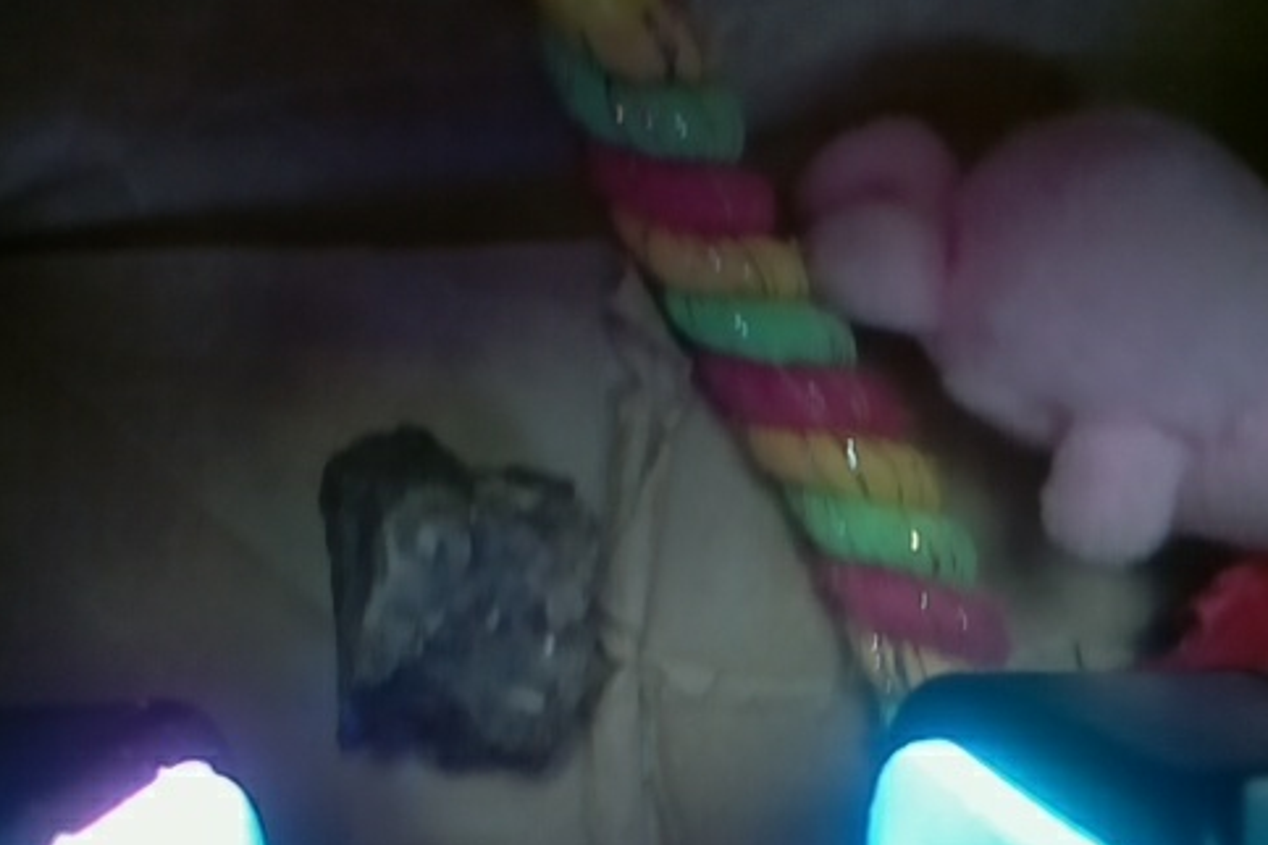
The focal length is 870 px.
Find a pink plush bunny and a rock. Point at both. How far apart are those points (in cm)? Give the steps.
Pink plush bunny: pixel (1109, 289), depth ~ 9.1 cm
Rock: pixel (460, 570), depth ~ 8.5 cm
Gap in the image plane ~ 7.6 cm
Depth gap = 9.1 - 8.5 = 0.6 cm
Straight-line distance = sqrt(gap in the image plane**2 + depth gap**2) = sqrt(7.6**2 + 0.6**2) = 7.6 cm
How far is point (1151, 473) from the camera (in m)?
0.09
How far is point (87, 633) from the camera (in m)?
0.11
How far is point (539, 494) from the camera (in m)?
0.09
